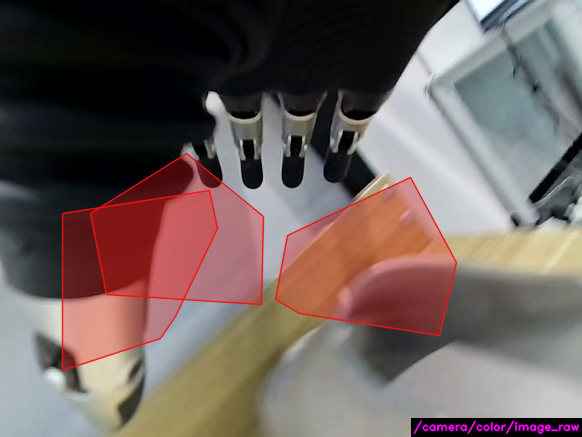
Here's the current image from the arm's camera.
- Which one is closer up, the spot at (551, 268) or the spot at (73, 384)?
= spot at (73, 384)
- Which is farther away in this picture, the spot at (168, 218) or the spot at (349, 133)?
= spot at (168, 218)
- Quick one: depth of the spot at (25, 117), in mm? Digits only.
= 43
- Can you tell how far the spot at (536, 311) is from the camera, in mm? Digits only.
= 144
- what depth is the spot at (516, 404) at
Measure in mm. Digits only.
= 127
